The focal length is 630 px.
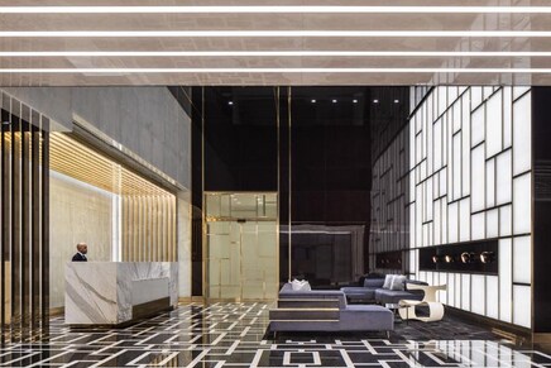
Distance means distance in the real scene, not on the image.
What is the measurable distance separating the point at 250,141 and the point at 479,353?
945 cm

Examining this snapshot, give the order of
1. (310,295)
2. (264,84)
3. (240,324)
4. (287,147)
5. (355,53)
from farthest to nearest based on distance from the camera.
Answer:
1. (287,147)
2. (240,324)
3. (310,295)
4. (264,84)
5. (355,53)

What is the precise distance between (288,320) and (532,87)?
4766mm

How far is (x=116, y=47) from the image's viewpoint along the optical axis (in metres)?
5.57

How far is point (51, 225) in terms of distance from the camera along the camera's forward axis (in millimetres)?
14370

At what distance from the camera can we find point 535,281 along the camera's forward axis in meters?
8.39

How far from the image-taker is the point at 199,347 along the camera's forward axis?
8485 mm

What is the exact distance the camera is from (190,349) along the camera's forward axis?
8.28 metres

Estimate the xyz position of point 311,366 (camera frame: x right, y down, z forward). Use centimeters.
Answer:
(40, 200, 690)

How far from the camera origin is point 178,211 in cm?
1635

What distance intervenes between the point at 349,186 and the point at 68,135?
23.5ft

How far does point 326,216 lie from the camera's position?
15.5 meters

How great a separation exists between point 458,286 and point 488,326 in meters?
1.70

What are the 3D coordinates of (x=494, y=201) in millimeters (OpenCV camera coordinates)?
(3530, 285, 10035)

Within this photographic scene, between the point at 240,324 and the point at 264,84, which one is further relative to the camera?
the point at 240,324

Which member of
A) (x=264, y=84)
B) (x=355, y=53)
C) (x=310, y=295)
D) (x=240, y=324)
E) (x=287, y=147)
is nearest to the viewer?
(x=355, y=53)

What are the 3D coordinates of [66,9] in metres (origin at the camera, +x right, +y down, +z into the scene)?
(-1.56, -1.30, 4.78)

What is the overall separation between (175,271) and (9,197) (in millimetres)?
6269

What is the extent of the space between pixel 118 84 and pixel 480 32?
12.4 feet

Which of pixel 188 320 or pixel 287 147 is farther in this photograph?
pixel 287 147

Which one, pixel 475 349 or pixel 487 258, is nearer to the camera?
pixel 475 349

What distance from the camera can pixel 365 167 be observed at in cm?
1547

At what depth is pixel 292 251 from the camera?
15595 mm
